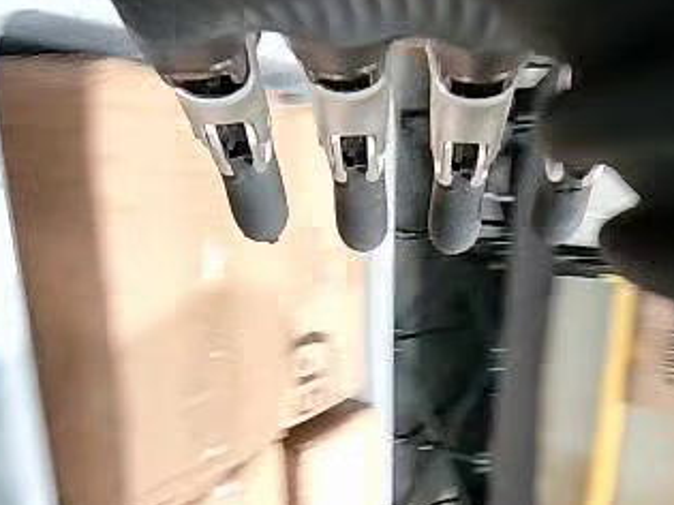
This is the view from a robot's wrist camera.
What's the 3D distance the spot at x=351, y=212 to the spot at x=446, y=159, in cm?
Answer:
2.8
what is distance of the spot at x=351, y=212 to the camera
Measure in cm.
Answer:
16.5
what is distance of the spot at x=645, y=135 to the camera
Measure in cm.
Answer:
5.3
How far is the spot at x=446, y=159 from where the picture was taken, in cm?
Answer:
14.9
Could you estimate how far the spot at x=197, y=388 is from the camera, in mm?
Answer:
390
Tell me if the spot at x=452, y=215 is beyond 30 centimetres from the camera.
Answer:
nope
